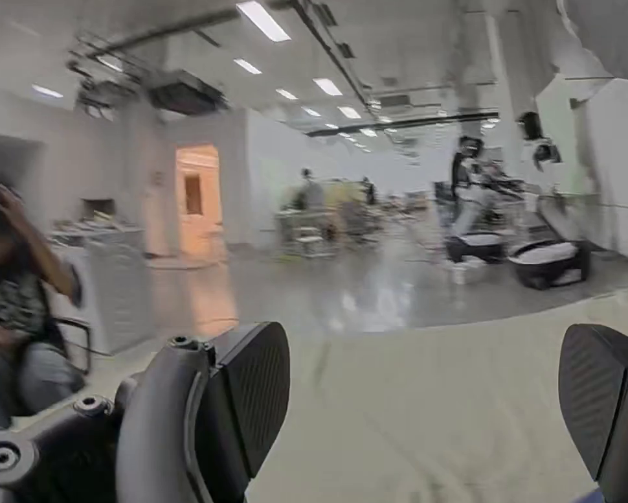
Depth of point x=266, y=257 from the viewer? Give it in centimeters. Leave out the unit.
697.0
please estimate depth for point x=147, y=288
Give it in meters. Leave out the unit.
2.855
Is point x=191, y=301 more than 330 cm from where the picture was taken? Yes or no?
Yes
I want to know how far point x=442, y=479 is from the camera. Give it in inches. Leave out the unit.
20.8
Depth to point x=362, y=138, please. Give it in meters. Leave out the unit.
7.599
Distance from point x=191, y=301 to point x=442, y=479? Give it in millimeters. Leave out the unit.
4202
